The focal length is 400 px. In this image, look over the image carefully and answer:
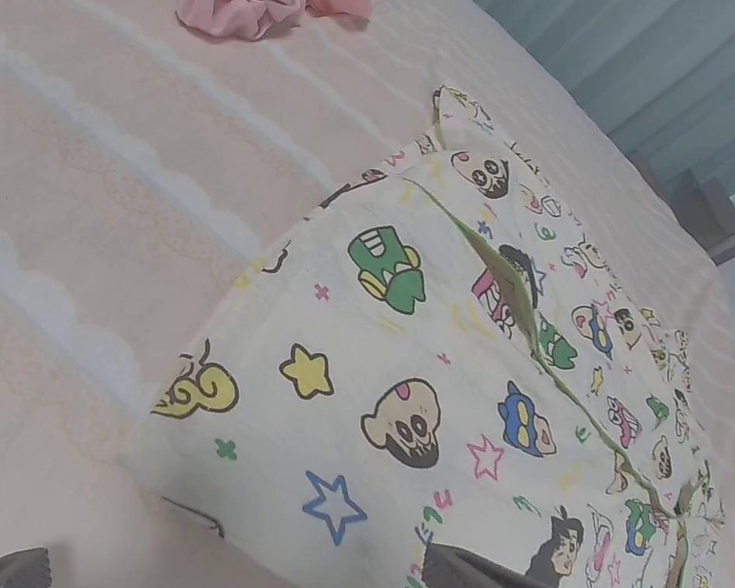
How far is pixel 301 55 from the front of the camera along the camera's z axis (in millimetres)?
278

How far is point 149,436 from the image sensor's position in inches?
4.11

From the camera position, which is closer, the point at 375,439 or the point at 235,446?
the point at 235,446

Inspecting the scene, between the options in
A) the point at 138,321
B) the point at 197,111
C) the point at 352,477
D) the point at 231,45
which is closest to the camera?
the point at 138,321

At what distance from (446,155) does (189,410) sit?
23.2 centimetres

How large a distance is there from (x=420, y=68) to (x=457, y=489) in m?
0.391

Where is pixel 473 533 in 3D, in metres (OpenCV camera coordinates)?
(0.054, 0.105, 0.167)

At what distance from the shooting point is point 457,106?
36.9cm

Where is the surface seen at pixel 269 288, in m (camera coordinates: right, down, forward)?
(-0.039, -0.003, 0.157)

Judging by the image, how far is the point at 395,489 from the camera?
0.151 m

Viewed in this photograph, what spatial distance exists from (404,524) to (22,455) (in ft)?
0.465

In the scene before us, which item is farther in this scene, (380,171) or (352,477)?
(380,171)

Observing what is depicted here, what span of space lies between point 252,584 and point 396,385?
10.1 cm

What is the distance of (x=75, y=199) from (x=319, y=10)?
1.074ft

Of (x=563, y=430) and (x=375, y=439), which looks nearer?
(x=375, y=439)

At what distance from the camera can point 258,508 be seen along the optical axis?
11.6 cm

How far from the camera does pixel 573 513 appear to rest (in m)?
0.221

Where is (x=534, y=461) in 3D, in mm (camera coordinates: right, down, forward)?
(99, 89, 216)

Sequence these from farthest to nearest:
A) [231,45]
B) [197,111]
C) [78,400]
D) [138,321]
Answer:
[231,45]
[197,111]
[138,321]
[78,400]

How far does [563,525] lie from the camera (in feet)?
0.691

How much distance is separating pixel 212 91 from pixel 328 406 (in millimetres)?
181

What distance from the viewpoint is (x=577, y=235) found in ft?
1.373

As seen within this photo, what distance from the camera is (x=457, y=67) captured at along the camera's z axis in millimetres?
500
